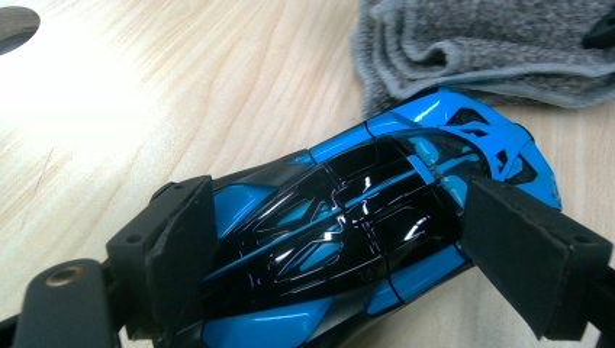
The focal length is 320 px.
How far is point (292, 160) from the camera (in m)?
0.107
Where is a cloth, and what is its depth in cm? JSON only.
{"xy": [496, 48], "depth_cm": 14.0}
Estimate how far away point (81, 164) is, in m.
0.145
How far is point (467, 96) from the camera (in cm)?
13.7
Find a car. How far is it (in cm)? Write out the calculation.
Pixel: (338, 218)
Edges: (330, 139), (397, 308)
Apparent size = sqrt((397 - 330)^2 + (308 - 139)^2) = 182 px
True size ≈ 6.3 cm
Distance from the camera = focal length * true size / apparent size = 320 * 6.3 / 182 = 11.1 cm
